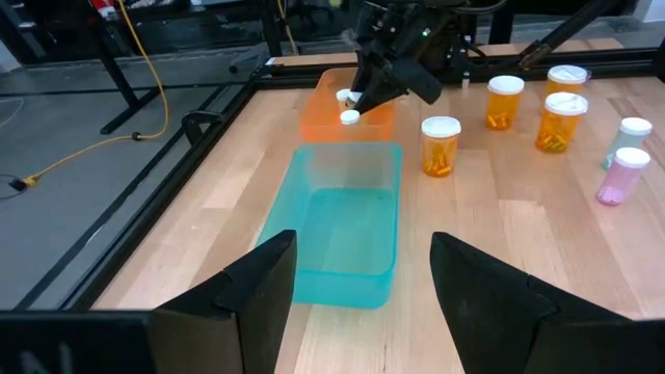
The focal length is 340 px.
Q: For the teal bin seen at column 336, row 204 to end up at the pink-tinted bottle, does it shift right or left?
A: right
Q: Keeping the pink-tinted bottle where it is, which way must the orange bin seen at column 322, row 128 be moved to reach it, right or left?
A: right
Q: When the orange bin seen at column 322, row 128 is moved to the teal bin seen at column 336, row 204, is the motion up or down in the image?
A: down
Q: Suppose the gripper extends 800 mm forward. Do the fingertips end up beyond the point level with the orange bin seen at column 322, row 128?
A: Yes.
